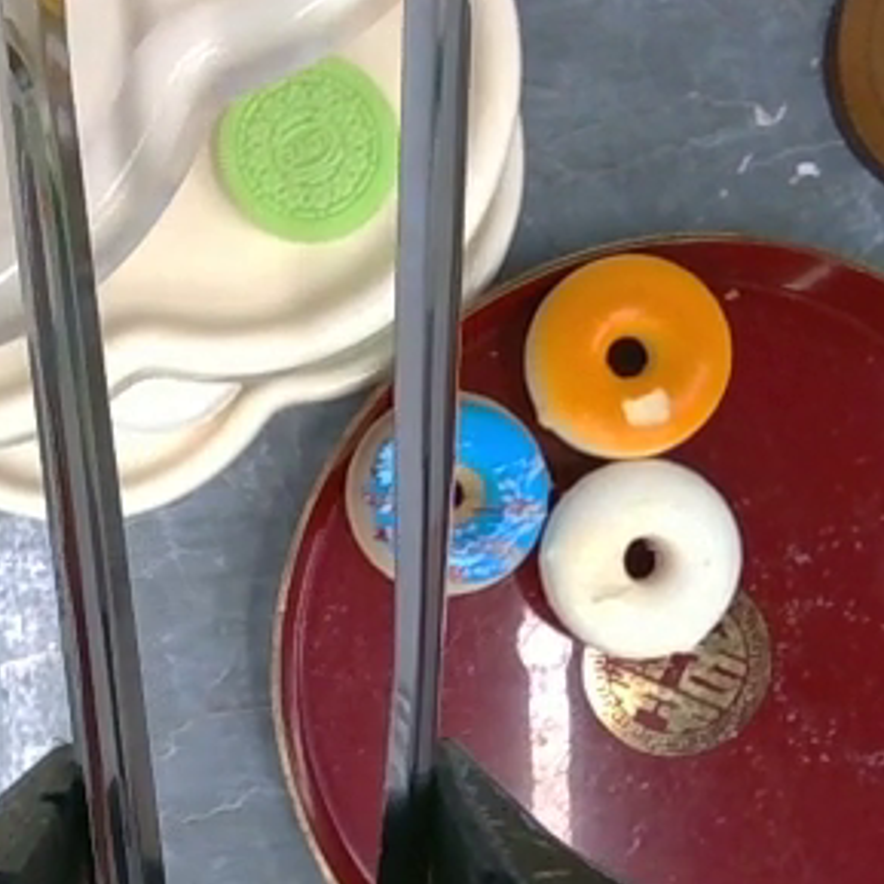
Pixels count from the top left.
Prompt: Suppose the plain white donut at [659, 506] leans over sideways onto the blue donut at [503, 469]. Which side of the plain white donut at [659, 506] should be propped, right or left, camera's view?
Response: left

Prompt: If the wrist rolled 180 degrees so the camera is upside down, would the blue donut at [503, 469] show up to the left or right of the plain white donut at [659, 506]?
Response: right

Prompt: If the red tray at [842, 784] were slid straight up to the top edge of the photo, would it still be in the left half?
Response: no

